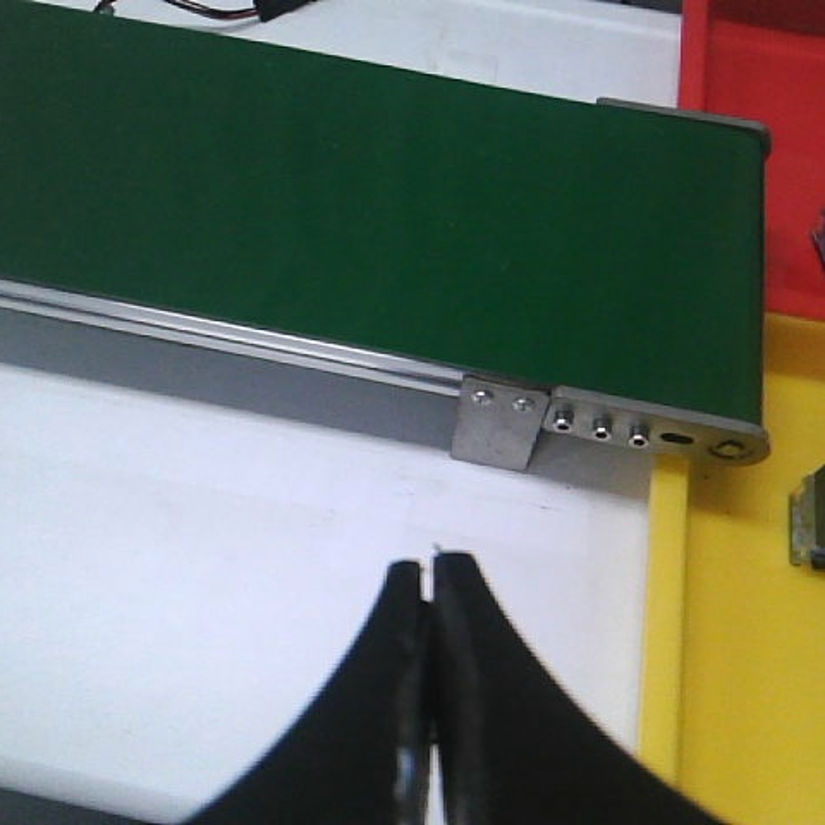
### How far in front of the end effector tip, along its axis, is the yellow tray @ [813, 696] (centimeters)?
16.9

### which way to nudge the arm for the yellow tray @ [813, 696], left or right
right

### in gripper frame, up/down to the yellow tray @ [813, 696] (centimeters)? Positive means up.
-15.3

